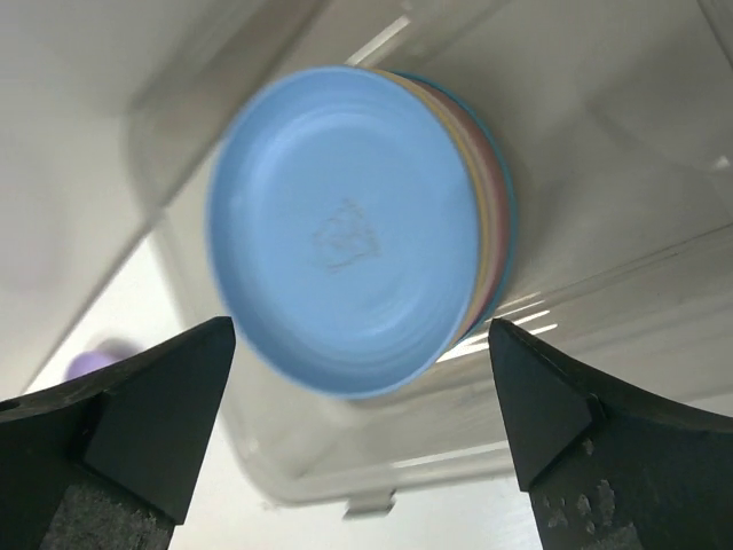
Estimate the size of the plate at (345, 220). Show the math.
Real size ≈ 18.9 cm
Opposite edges: (343, 67), (343, 397)
Size in pixels = 397 - 67 = 330 px
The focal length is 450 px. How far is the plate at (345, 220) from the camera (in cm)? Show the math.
Distance = focal length · real size / size in pixels = 450 · 18.9 / 330 = 25.8 cm
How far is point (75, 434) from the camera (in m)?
0.073
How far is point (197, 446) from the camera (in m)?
0.122
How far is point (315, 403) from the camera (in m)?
0.392
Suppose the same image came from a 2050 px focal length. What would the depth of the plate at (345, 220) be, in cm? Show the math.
Distance = focal length · real size / size in pixels = 2050 · 18.9 / 330 = 117.4 cm
